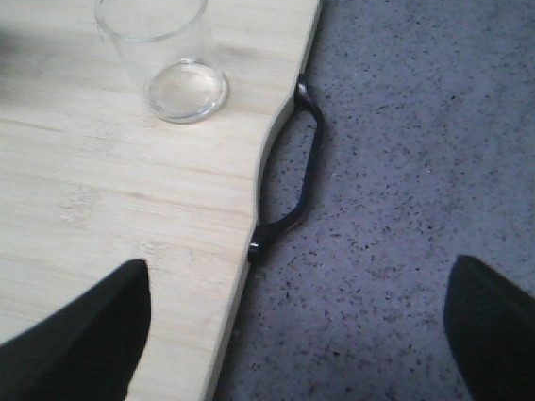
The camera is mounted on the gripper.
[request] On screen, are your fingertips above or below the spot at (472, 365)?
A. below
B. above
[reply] B
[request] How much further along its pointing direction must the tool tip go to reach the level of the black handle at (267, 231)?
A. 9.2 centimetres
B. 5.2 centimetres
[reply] A
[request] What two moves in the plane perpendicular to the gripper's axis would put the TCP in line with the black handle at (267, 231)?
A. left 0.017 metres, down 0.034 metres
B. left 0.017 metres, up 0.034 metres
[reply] A
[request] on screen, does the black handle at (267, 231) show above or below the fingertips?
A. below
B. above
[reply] B
